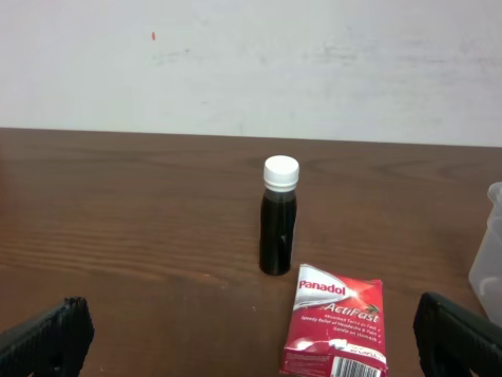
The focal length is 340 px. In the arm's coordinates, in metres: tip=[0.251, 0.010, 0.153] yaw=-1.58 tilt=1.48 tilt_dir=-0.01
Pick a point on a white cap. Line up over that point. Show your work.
White cap: at (281, 167)
Where the gripper would land: below the image
Gap right in the image ~ 0.032 m
Gap up in the image ~ 0.192 m
Image right, in the arm's axes = (cos(yaw), sin(yaw)) = (cos(-1.58), sin(-1.58)) = (-0.009, -1.000)
Image up, in the arm's axes = (-sin(yaw), cos(yaw)) = (1.000, -0.009)
Move = gap right * image right + gap up * image up = 0.032 * (-0.009, -1.000) + 0.192 * (1.000, -0.009) = (0.192, -0.034) m
New position = tip + move = (0.251, 0.010) + (0.192, -0.034) = (0.443, -0.024) m
Length of the move = sqrt(0.192**2 + (-0.034)**2) = 0.195 m
Lined up to begin with (within 0.02 m)? 0.195 >= 0.02, so no
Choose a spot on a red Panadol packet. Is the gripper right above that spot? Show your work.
Red Panadol packet: at (334, 346)
Where the gripper would land: below the image
Gap right in the image ~ 0.065 m
Gap up in the image ~ 0.080 m
Image right, in the arm's axes = (cos(yaw), sin(yaw)) = (cos(-1.58), sin(-1.58)) = (-0.009, -1.000)
Image up, in the arm's axes = (-sin(yaw), cos(yaw)) = (1.000, -0.009)
Move = gap right * image right + gap up * image up = 0.065 * (-0.009, -1.000) + 0.080 * (1.000, -0.009) = (0.079, -0.066) m
New position = tip + move = (0.251, 0.010) + (0.079, -0.066) = (0.330, -0.056) m
Length of the move = sqrt(0.079**2 + (-0.066)**2) = 0.103 m
Lined up (within 0.02 m)? 0.103 >= 0.02, so no
